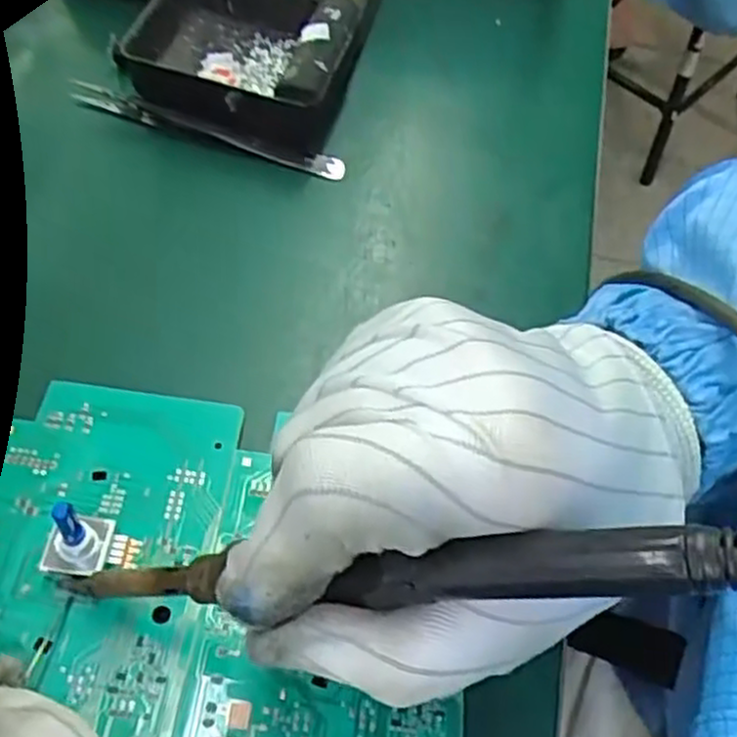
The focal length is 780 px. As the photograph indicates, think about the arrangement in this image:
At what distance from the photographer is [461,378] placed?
0.169m

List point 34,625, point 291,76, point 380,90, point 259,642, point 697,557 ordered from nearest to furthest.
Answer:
point 697,557, point 259,642, point 34,625, point 291,76, point 380,90

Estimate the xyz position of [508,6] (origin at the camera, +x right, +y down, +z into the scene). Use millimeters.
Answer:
(79, -203, 438)

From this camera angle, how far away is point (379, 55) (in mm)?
406

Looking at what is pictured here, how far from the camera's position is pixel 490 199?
351mm

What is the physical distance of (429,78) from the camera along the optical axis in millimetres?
418

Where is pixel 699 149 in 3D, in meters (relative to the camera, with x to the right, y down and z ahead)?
(0.603, -0.400, 1.427)

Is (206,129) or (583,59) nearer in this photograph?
(206,129)

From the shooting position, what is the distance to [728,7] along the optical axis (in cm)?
108.9

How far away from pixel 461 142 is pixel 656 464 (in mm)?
224

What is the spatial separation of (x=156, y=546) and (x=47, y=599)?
3.5cm

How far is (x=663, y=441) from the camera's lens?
20.2 cm

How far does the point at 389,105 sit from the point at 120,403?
0.212 m

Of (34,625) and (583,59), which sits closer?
(34,625)

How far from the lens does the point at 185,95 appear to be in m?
0.351

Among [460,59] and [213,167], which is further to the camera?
[460,59]

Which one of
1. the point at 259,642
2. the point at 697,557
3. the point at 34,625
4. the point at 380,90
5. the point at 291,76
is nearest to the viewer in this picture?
the point at 697,557

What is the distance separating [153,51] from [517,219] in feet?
0.630

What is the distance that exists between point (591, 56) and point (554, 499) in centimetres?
33.6

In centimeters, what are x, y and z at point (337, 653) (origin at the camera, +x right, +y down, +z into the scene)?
(-0.7, 6.3, 17.3)

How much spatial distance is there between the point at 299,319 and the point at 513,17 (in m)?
0.238

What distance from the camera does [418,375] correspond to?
0.570 feet

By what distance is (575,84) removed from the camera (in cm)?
41.3
